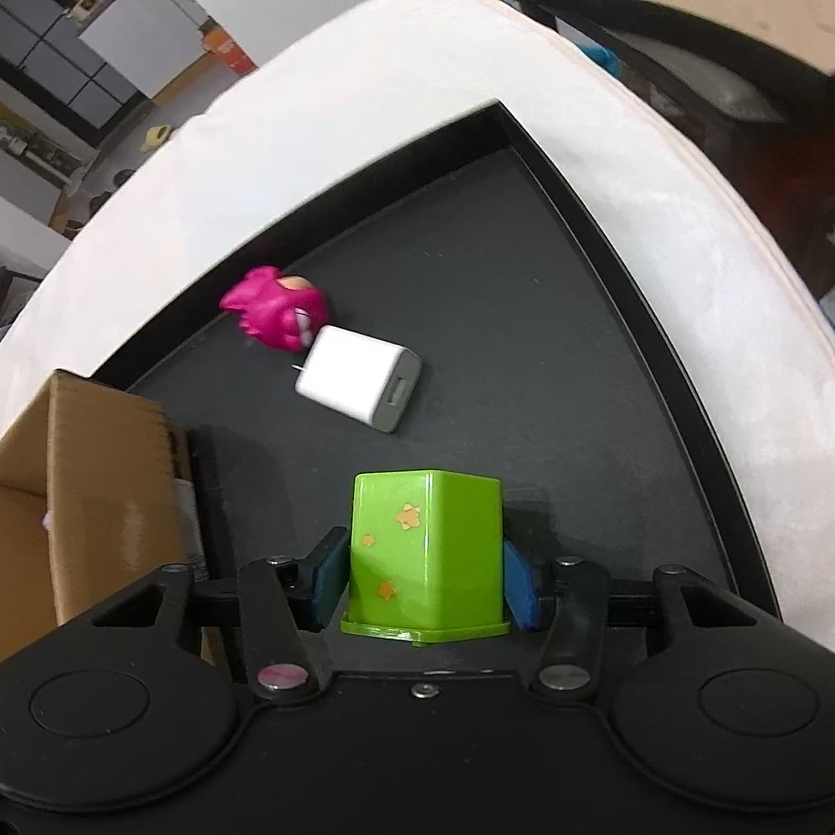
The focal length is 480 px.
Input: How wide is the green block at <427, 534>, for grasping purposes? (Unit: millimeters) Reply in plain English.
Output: Measured across, the green block at <427, 534> comes to 43 mm.
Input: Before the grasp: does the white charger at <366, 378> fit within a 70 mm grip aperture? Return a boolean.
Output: True
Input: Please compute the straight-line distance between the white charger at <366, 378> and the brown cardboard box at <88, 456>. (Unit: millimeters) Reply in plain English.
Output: From the white charger at <366, 378> to the brown cardboard box at <88, 456> it is 142 mm.
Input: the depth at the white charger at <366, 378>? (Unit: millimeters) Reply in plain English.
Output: The distance between the lens and the white charger at <366, 378> is 205 mm.
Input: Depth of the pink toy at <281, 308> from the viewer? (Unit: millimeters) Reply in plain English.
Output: The pink toy at <281, 308> has a depth from the camera of 220 mm.
